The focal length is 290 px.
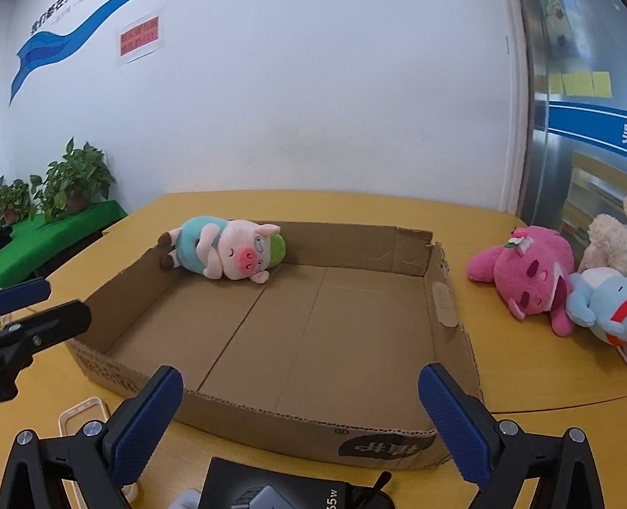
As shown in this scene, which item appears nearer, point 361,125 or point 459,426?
point 459,426

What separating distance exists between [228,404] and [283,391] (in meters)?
0.11

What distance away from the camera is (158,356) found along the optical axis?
11.90 inches

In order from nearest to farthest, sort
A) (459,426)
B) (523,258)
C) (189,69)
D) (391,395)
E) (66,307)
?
(459,426) → (66,307) → (391,395) → (523,258) → (189,69)

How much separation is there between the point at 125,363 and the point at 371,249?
0.41m

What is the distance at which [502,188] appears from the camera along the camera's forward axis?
0.82 m

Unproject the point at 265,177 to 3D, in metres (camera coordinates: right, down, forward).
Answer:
(-0.167, -0.276, 0.985)

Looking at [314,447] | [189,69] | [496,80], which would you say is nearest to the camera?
[314,447]

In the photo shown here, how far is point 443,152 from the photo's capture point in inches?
32.49

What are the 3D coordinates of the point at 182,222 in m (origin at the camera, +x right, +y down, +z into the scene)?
(-0.364, -0.096, 0.739)

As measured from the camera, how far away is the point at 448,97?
0.74 metres

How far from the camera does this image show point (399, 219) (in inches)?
28.66

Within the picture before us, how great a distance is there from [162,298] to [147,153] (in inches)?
35.47

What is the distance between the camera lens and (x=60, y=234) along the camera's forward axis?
836 mm

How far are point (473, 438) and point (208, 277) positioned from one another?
0.44 m

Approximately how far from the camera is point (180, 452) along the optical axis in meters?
0.20

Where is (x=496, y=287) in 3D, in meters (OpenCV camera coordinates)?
(0.312, 0.047, 0.411)

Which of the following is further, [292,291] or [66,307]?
[292,291]

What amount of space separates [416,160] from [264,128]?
0.51 metres

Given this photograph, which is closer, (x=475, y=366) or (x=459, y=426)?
(x=459, y=426)

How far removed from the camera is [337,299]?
411 millimetres

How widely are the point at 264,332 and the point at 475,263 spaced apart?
0.38m

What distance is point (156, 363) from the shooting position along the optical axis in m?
0.29
